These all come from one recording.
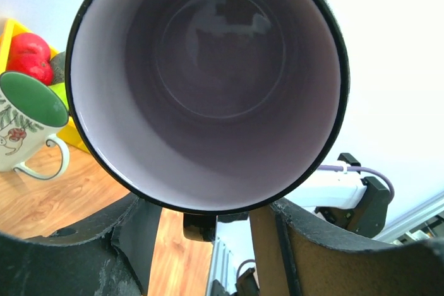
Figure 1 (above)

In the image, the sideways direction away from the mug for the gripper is right.
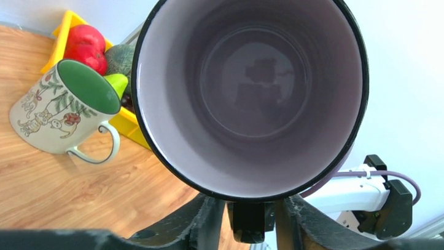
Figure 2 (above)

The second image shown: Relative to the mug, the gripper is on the right.
